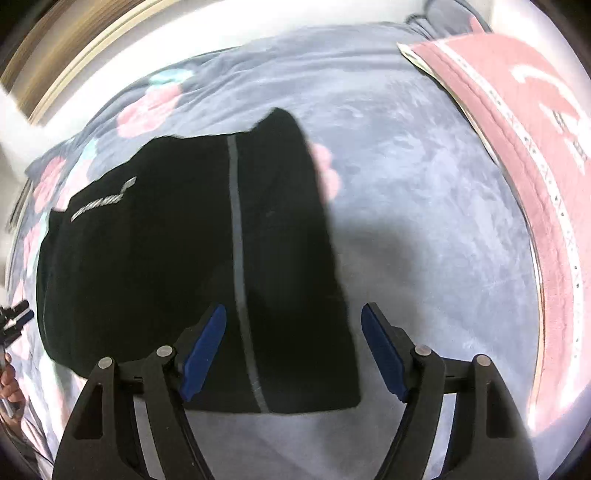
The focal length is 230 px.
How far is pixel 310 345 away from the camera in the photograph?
174 millimetres

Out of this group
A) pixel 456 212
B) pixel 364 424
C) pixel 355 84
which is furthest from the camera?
pixel 355 84

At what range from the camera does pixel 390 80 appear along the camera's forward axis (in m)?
0.273

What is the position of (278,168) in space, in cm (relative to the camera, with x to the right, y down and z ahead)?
(-1.8, -8.3, 23.3)

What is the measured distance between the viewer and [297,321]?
18.1 centimetres

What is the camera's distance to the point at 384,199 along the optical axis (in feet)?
0.709

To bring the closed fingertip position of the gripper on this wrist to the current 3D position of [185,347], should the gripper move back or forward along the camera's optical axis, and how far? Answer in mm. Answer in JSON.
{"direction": "back", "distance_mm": 56}

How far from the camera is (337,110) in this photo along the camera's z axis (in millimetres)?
261

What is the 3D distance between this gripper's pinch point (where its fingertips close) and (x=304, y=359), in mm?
72

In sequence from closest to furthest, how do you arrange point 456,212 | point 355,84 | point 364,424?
point 364,424 < point 456,212 < point 355,84

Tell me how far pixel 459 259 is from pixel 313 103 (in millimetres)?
262

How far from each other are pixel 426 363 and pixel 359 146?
0.789ft

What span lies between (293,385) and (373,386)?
0.224 feet

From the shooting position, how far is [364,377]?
161 millimetres

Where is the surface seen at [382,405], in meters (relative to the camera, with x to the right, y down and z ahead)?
(0.073, 0.135, 0.146)

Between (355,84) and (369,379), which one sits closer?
(369,379)

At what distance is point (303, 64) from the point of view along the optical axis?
286mm

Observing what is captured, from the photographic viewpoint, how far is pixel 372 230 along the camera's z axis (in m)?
0.205

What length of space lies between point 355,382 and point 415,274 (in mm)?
109

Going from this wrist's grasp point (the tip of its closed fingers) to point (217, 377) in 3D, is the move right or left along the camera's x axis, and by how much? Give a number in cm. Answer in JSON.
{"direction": "left", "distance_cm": 7.1}

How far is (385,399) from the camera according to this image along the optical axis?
5.86 inches

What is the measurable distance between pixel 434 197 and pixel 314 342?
19.3 centimetres

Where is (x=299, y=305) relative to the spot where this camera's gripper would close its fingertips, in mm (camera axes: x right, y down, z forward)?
(2, 13, 56)

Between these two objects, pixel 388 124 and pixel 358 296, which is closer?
pixel 358 296

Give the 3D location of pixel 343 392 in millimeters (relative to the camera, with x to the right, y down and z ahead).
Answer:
(40, 123, 158)

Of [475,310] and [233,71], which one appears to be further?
[233,71]

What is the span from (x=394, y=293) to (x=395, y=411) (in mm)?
106
